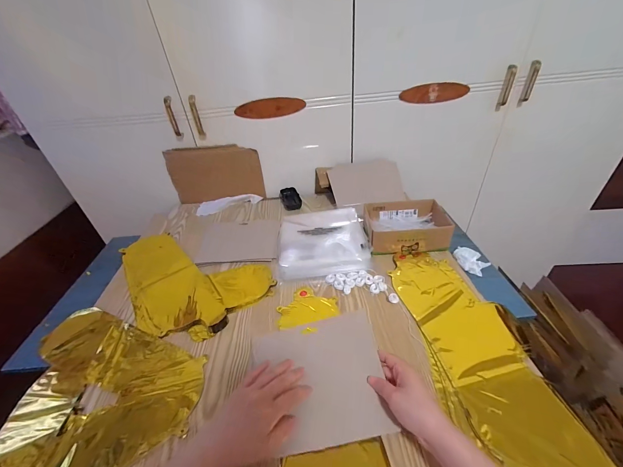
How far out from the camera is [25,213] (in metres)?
0.99

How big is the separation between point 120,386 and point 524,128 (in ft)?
5.24

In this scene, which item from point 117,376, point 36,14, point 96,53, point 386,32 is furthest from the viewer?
point 96,53

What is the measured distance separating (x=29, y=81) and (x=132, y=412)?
3.234 feet

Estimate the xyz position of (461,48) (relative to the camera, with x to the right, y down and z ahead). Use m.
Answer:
(0.412, -0.510, 0.746)

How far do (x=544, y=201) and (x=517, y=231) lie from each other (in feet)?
0.58

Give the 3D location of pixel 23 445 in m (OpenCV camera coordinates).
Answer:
(-0.408, 0.300, 0.385)

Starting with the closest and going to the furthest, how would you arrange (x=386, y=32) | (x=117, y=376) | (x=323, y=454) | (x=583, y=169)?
(x=323, y=454), (x=117, y=376), (x=386, y=32), (x=583, y=169)

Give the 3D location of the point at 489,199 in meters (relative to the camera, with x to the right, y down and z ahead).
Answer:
(0.904, -0.176, 1.379)

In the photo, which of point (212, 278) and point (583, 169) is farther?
point (583, 169)

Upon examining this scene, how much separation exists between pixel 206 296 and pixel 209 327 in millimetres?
84

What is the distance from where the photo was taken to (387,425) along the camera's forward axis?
37.1 cm

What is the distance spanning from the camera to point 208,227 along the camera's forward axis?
78.8 centimetres

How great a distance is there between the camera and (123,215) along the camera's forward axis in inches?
43.15

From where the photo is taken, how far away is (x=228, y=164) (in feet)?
2.88

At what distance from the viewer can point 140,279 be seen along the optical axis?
0.63 meters

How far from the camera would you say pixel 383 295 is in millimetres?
549

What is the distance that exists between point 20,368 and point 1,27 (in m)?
0.89

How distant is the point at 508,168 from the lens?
1272mm

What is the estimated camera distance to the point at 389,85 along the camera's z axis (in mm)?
783

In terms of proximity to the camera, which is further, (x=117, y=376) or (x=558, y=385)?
(x=558, y=385)

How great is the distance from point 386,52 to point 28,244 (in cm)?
119.9

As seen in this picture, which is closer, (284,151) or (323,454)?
(323,454)
